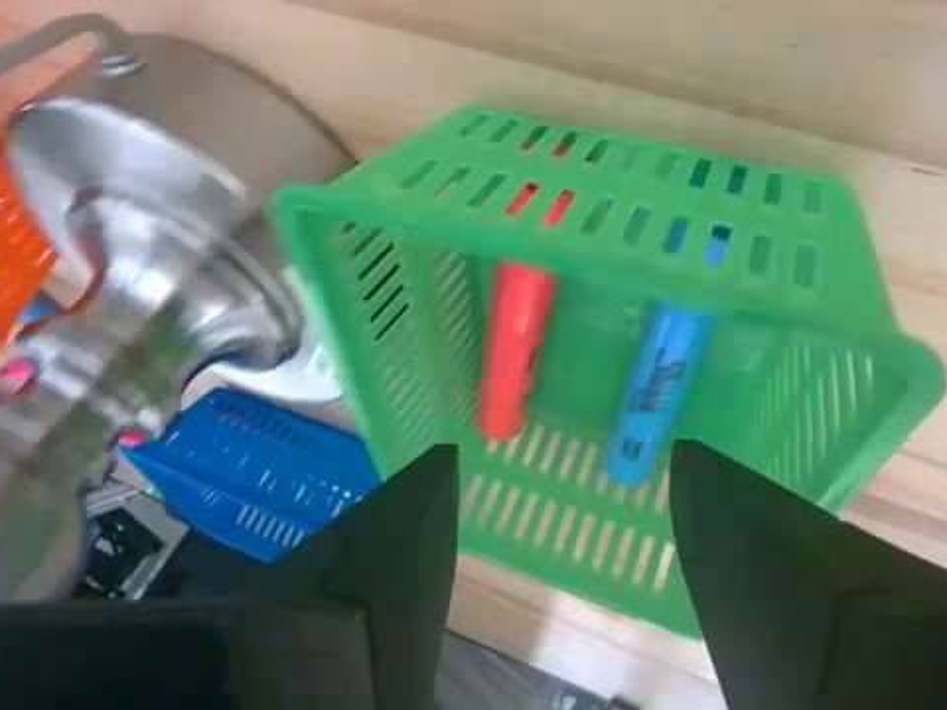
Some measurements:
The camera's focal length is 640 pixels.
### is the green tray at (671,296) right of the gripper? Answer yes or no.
yes

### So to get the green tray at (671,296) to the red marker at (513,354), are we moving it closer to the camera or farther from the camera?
farther

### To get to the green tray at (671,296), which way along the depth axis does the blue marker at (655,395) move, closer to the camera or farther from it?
closer

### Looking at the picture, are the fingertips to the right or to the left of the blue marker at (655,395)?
left

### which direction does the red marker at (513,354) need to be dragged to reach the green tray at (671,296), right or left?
right

